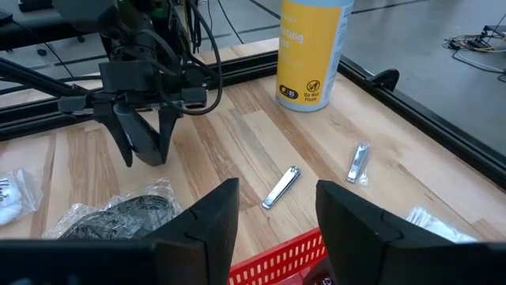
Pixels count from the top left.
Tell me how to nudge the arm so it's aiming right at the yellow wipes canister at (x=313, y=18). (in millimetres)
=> right 76mm / up 95mm
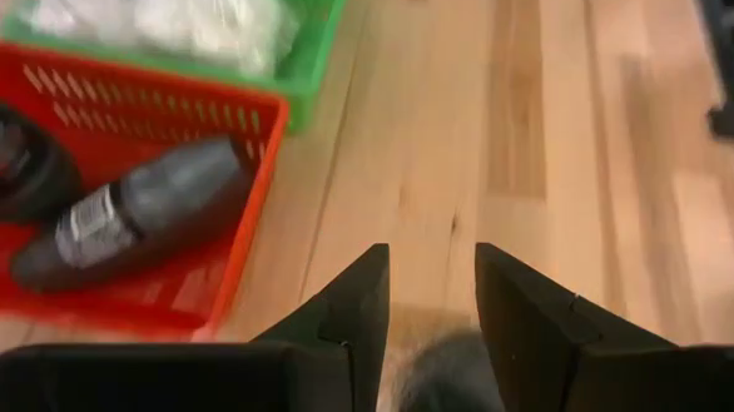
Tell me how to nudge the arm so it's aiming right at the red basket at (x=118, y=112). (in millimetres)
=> left 160mm / up 22mm
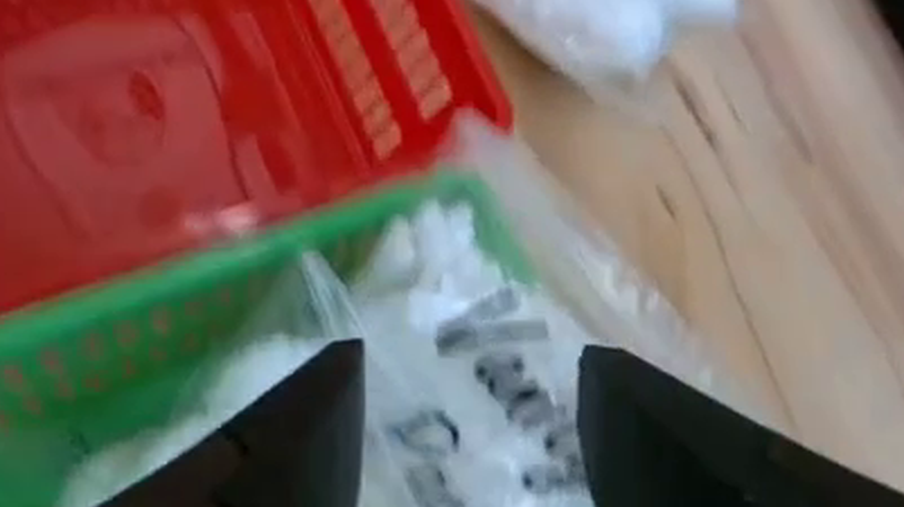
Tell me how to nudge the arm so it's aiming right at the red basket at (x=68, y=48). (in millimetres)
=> left 101mm / up 35mm
